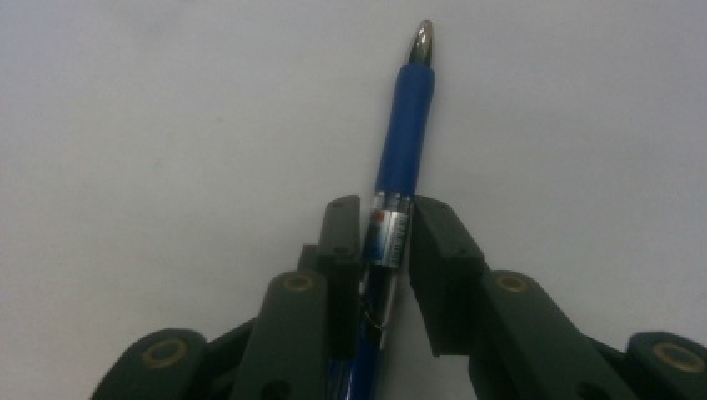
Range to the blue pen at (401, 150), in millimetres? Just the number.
105
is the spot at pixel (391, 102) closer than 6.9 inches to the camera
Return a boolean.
true
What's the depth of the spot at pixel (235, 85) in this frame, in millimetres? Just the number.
121
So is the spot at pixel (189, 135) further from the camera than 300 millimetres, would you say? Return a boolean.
false
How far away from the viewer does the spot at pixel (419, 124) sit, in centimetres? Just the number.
10.7
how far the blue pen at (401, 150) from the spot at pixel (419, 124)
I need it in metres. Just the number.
0.010
